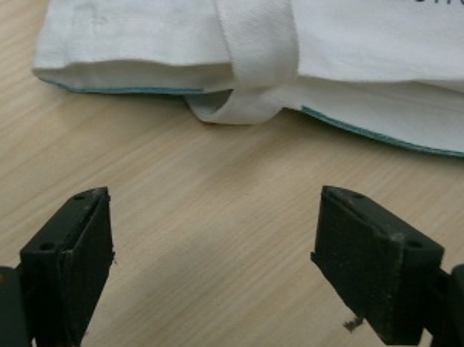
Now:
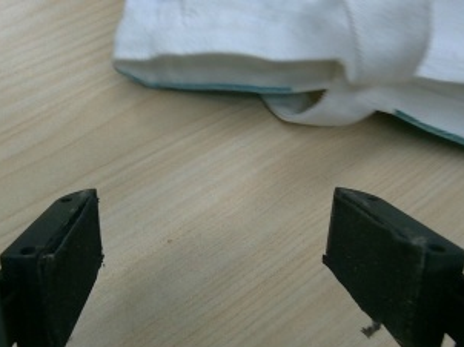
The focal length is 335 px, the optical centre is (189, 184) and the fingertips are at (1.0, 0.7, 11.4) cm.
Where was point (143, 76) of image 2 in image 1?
[69, 82]
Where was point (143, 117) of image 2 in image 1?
[82, 122]
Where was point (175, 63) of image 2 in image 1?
[97, 69]
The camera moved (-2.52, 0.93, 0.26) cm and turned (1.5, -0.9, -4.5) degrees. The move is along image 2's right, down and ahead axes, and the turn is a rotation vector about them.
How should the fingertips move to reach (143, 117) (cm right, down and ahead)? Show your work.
Same point in image 1: (82, 122)
Lens distortion: small
With the camera's turn undone = (82, 122) rotated by (-1.5, 0.9, 4.5) degrees = (93, 123)
Parallax in x = 93 − 143 = -50 px
Pixels from centre = 93 − 189 = -96 px
Depth = (focal length × move right − pixels from centre × move ahead) / parallax = (335 × (-2.52) − (-96) × 0.26) / (-50) = (-844.2 − (-24.96)) / (-50) = -819.24 / (-50) = 16.4 cm
Right of the camera = (x − centre x) × depth / focal length = (143 − 189) × 16.4 / 335 = -2.3 cm
Down from the camera = (y − centre y) × depth / focal length = (117 − 184) × 16.4 / 335 = -3.3 cm
From the fingertips = (right, down, depth) − fingertips = (-2.3, -3.3, 16.4) − (1.0, 0.7, 11.4) = (-3.3, -4.0, 5.0) cm
Between the fingers? no
